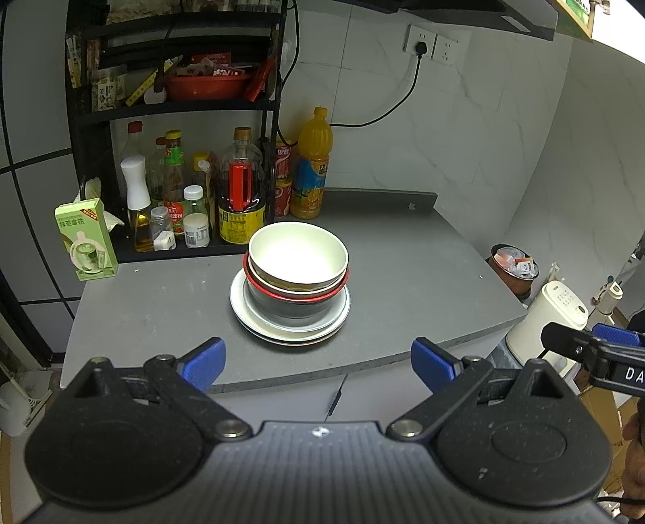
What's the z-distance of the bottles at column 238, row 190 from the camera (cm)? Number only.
51.6
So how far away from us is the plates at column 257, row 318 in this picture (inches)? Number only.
17.0
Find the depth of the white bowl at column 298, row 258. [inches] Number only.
18.4
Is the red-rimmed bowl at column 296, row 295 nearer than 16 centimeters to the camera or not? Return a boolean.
False
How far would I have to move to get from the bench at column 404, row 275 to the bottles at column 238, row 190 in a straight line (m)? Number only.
0.383
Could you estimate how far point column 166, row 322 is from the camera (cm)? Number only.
44.4
